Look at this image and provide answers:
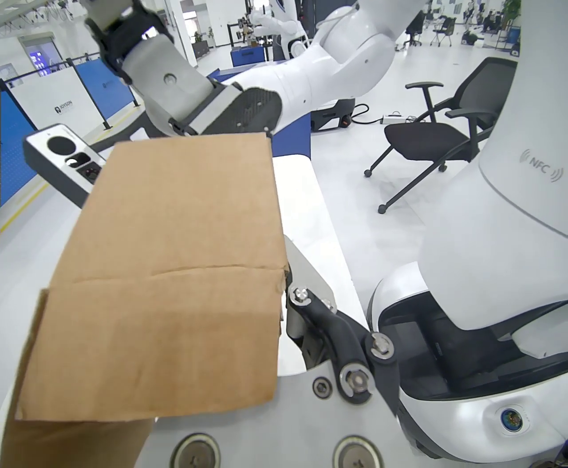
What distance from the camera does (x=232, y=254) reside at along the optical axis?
0.069 metres

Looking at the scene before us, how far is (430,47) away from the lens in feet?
15.989

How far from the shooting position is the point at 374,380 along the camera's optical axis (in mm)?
63

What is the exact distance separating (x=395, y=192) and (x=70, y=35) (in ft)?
24.497

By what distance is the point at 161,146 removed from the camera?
0.099 m

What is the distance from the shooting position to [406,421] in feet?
1.861

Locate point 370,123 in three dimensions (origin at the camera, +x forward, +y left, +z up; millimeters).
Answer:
(2358, -1066, 1313)

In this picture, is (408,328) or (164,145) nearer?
(164,145)

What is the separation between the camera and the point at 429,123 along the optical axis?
130.8 centimetres

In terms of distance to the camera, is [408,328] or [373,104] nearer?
[408,328]

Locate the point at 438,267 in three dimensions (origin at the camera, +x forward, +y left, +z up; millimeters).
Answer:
(302, -236, -40)

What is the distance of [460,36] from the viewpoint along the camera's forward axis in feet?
14.884

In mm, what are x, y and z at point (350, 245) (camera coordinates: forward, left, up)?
(1266, -445, -36)

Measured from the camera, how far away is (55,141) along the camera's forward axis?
0.467ft

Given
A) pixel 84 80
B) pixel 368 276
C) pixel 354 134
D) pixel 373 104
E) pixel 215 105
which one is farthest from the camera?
pixel 84 80

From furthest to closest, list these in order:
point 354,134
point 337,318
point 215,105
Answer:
point 354,134 > point 215,105 > point 337,318

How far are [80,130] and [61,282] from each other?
454.2 cm

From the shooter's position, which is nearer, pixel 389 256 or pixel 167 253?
pixel 167 253

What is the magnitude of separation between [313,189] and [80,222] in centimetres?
51.7

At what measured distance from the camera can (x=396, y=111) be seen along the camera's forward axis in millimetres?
2542

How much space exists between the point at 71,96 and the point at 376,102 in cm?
440.9

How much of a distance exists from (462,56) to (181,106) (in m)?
6.843

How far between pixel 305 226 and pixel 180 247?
40.7 cm
